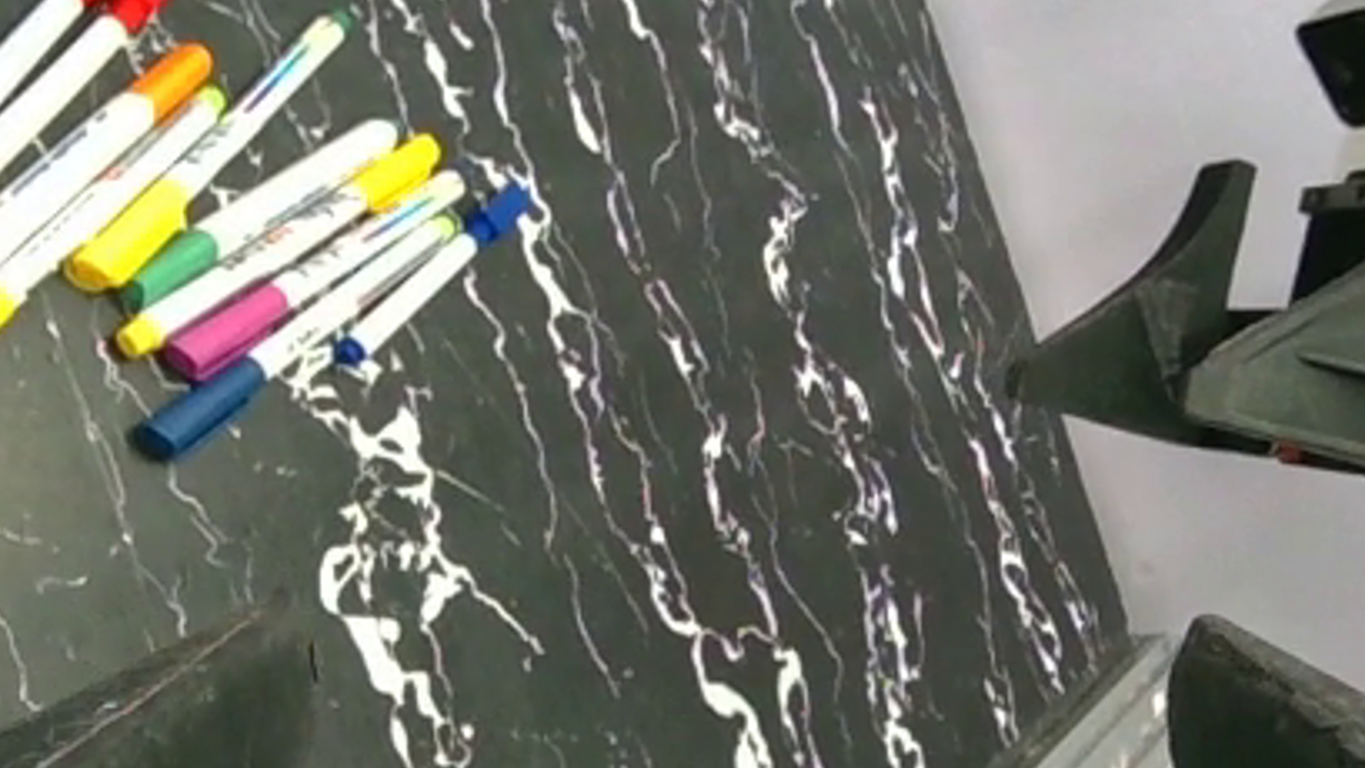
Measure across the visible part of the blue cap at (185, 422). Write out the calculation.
Physical span ≈ 4.0 cm
Edge pixels: (144, 450), (261, 372)
Span in pixels = √((261 − 144)² + (450 − 372)²) = 141 px
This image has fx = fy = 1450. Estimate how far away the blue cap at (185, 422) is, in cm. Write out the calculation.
Distance = focal length × physical span ÷ span in pixels = 1450 × 4.0 ÷ 141 = 41.1 cm
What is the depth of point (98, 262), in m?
0.387
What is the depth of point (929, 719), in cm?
67.8
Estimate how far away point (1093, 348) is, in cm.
47.8
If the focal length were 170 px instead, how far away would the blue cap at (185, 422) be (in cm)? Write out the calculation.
Distance = focal length × physical span ÷ span in pixels = 170 × 4.0 ÷ 141 = 4.8 cm
